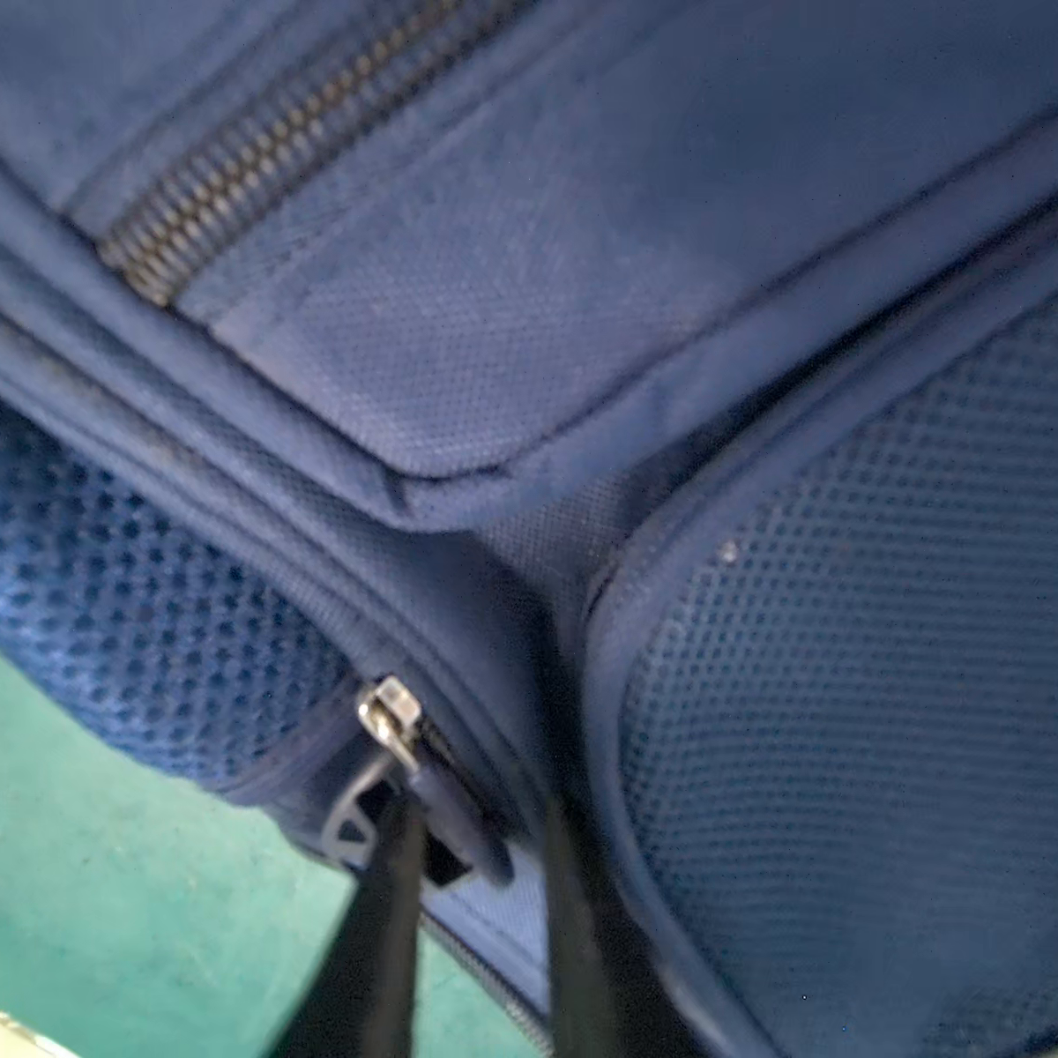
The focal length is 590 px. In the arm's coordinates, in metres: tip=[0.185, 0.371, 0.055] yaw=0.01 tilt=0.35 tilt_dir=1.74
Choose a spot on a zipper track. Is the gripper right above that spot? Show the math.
Zipper track: at (382, 60)
Spot straight below the gripper: (459, 853)
Gap right in the picture ~ -0.006 m
Gap up in the picture ~ 0.092 m
Picture right, in the arm's axes = (cos(yaw), sin(yaw)) = (cos(0.01), sin(0.01)) = (1.000, 0.010)
Picture up, in the arm's axes = (-sin(yaw), cos(yaw)) = (-0.010, 1.000)
Move = gap right * picture right + gap up * picture up = -0.006 * (1.000, 0.010) + 0.092 * (-0.010, 1.000) = (-0.007, 0.092) m
New position = tip + move = (0.185, 0.371) + (-0.007, 0.092) = (0.178, 0.463) m
Length of the move = sqrt((-0.007)**2 + 0.092**2) = 0.092 m
Lined up (within 0.02 m)? 0.092 >= 0.02, so no
